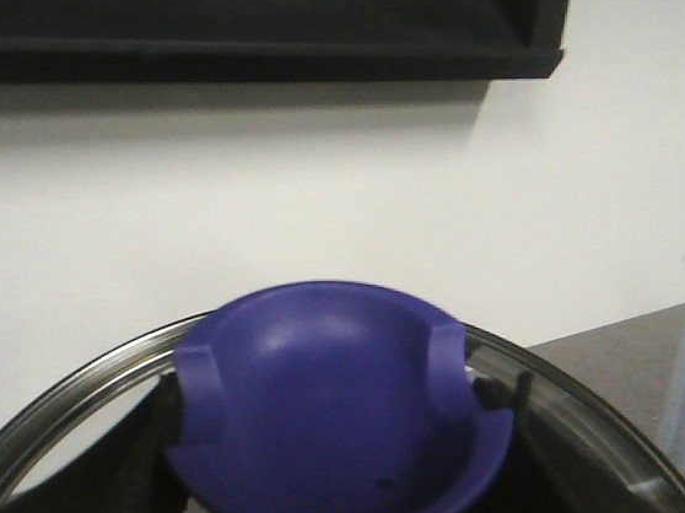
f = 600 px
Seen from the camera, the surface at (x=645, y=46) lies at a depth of 596 mm.
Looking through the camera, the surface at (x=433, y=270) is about 563 mm away.
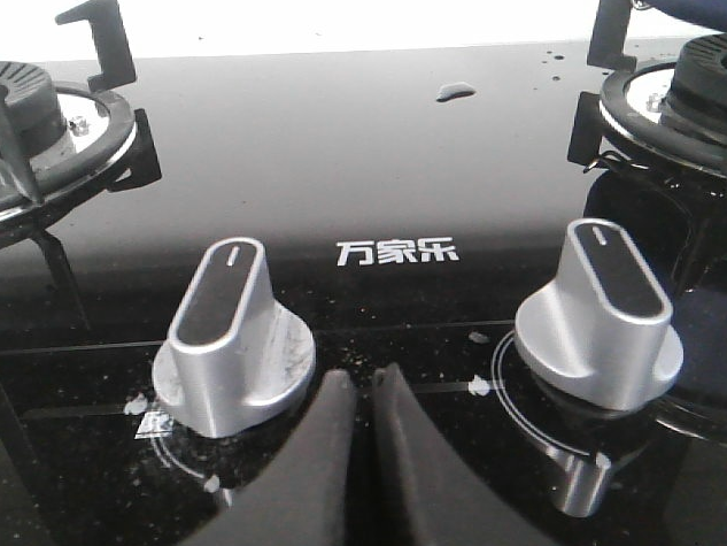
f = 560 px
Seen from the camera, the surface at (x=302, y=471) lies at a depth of 75 mm.
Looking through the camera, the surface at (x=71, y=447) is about 155 mm away.
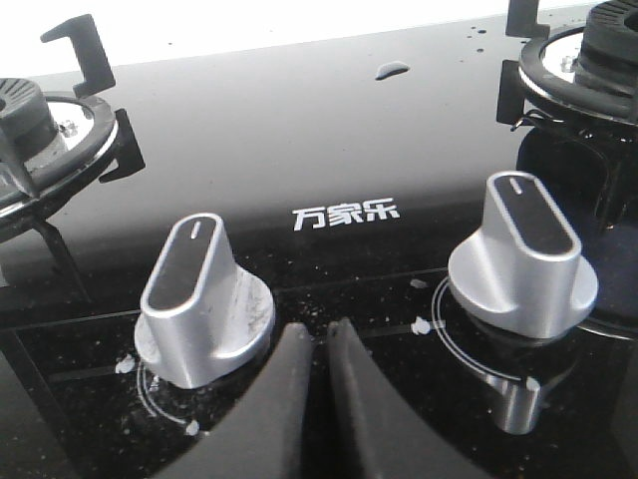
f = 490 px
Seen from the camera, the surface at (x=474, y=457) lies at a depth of 125 mm.
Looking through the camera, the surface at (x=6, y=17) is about 482 mm away.
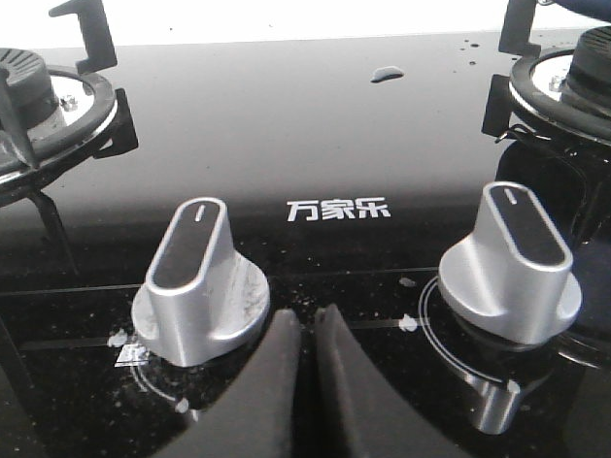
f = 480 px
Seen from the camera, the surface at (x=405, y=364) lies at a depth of 149 mm.
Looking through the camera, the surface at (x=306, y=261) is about 192 mm away.
